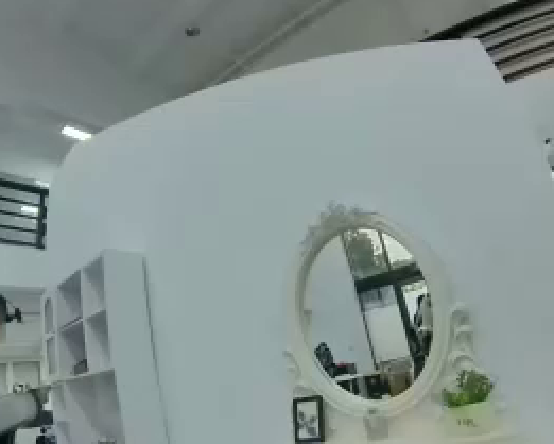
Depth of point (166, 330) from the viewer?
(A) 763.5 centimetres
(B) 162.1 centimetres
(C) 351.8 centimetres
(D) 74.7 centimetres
(B)
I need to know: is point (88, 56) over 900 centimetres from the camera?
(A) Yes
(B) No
(B)
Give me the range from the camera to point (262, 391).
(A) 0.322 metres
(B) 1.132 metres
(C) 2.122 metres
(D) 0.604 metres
(B)
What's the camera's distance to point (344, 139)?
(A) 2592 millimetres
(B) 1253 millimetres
(B)
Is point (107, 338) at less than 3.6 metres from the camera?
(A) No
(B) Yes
(B)
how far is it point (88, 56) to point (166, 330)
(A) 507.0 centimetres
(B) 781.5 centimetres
(A)
